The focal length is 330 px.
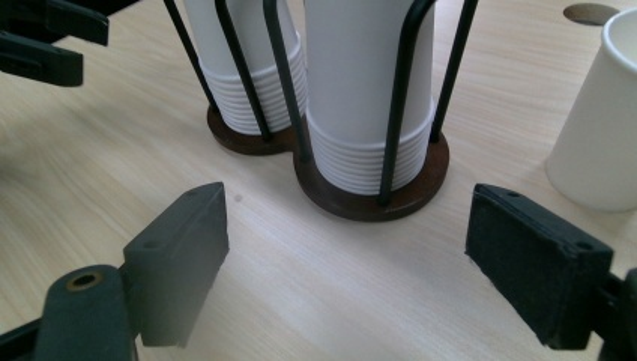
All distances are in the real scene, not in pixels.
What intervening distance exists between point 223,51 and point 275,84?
39 millimetres

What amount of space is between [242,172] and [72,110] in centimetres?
21.7

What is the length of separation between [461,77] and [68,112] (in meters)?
0.38

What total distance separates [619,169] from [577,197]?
3.2 cm

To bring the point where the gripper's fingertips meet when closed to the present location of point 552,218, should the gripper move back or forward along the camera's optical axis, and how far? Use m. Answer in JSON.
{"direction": "back", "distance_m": 0.039}

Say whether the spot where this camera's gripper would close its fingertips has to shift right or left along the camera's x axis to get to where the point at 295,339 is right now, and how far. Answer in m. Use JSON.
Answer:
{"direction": "left", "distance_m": 0.020}

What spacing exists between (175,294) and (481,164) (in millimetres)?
214

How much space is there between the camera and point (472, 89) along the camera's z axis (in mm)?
274

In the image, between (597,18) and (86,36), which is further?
(597,18)

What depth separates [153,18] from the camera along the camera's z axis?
1.459 ft

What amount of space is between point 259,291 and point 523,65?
290 millimetres

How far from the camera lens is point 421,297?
173 millimetres

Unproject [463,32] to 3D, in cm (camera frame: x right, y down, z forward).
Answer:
(7.6, -7.8, 16.9)

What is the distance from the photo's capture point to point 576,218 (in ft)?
0.63

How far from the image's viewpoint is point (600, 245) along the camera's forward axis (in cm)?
6.3

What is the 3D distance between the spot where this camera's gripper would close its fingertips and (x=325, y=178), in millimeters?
103

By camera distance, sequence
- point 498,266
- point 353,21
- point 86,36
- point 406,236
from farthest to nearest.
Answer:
point 86,36, point 406,236, point 353,21, point 498,266

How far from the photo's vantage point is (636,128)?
0.15m

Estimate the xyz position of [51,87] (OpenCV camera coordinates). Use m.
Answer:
(-0.294, -0.103, 0.359)

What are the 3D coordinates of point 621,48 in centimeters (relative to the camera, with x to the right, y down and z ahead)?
(16.2, -7.0, 17.3)

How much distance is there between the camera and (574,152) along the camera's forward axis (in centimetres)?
18.3

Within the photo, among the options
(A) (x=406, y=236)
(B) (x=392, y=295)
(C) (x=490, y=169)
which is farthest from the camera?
(C) (x=490, y=169)

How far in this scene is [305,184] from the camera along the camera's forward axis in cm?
21.7

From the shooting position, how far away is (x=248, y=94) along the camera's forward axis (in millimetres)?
211

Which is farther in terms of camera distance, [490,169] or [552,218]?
[490,169]

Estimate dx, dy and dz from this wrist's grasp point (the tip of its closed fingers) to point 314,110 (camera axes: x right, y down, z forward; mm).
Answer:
(-10, -47, 69)

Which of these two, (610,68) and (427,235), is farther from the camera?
(427,235)
